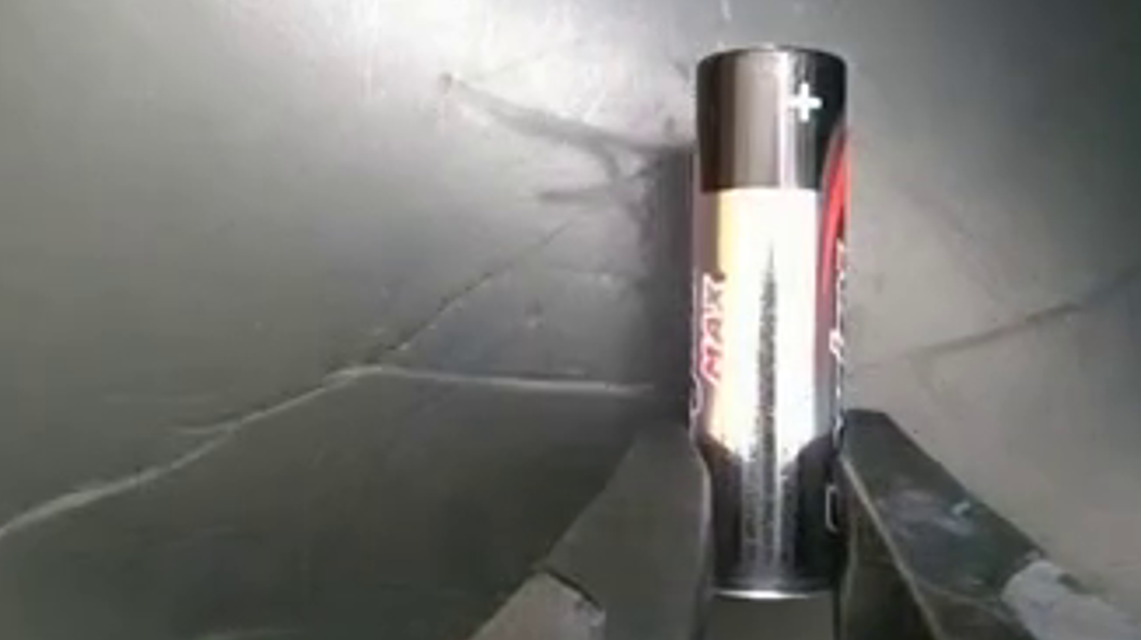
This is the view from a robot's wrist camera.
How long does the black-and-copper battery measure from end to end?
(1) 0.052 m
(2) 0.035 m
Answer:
1
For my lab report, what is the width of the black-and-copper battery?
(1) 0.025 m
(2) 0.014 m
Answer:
2
